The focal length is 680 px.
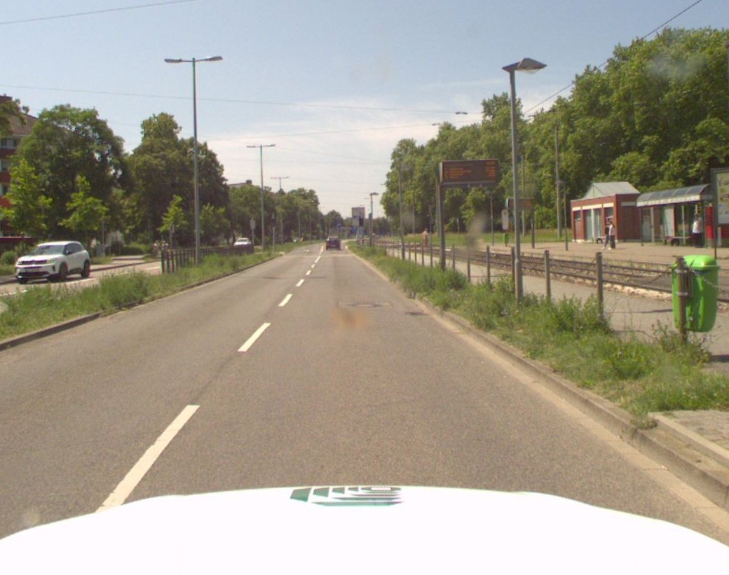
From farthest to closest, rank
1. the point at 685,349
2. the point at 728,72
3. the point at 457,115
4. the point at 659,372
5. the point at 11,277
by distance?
1. the point at 11,277
2. the point at 457,115
3. the point at 685,349
4. the point at 659,372
5. the point at 728,72

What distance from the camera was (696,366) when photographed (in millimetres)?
6406

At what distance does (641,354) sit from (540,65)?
19.5ft

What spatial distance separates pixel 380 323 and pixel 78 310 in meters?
5.93

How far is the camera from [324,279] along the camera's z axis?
25.8 meters

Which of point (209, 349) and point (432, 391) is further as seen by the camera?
point (209, 349)

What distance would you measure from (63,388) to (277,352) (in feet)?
9.83

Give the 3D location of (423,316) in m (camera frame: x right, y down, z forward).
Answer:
(1.12, 0.54, 13.45)

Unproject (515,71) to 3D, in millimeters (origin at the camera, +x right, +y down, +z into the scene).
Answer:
(2436, -3471, 10899)

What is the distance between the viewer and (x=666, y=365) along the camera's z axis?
6482mm

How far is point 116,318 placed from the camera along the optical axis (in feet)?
44.3

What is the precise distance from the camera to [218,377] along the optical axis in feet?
24.5

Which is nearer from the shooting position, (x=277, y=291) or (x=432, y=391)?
(x=432, y=391)

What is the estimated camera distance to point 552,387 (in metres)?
6.71

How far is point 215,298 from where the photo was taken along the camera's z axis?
17.6 metres

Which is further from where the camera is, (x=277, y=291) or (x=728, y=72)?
(x=277, y=291)

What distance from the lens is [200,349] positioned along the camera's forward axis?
31.2 feet

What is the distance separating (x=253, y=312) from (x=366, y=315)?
97.0 inches

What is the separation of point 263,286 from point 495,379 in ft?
50.6

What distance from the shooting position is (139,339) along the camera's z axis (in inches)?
413

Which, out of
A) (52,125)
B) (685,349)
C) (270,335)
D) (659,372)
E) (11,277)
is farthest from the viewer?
(52,125)

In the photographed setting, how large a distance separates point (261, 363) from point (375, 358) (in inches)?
56.8

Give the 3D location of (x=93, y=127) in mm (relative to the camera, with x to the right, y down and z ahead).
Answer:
(-23968, -13904, 57961)
